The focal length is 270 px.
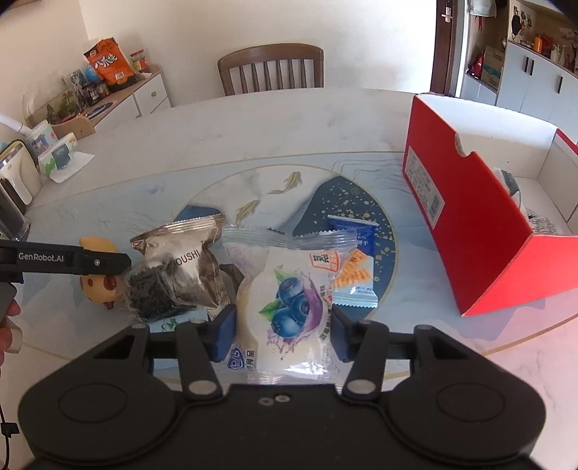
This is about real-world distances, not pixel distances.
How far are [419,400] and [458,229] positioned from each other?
0.627 ft

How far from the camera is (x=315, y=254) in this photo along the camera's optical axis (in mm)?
136

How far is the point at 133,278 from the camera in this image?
0.625ft

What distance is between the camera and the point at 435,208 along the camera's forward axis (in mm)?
234

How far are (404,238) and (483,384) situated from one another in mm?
216

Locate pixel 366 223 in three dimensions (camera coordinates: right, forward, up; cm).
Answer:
(8.2, 25.8, 2.4)

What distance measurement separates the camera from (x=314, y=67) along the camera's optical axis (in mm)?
940

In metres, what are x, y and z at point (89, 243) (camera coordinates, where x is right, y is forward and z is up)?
(-0.171, 0.192, 0.003)

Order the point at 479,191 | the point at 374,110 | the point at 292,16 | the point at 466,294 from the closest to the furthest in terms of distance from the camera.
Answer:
the point at 479,191 < the point at 466,294 < the point at 374,110 < the point at 292,16

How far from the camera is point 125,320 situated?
0.22 meters

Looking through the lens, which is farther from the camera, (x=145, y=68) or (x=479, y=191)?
(x=145, y=68)

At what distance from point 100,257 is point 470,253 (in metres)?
0.29

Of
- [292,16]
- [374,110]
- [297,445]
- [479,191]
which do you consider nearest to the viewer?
[297,445]

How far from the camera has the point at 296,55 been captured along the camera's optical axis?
2.969 ft

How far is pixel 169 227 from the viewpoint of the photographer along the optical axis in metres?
0.23

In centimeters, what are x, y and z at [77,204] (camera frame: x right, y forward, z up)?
(-35.1, 35.5, 7.4)

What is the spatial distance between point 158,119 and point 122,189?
26.6cm

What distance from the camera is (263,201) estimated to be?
0.983ft

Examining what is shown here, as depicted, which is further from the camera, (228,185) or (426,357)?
(228,185)

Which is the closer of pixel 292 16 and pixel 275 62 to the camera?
pixel 292 16

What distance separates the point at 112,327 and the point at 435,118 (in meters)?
0.37

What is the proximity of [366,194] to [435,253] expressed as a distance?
105mm

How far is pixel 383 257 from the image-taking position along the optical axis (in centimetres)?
23.6
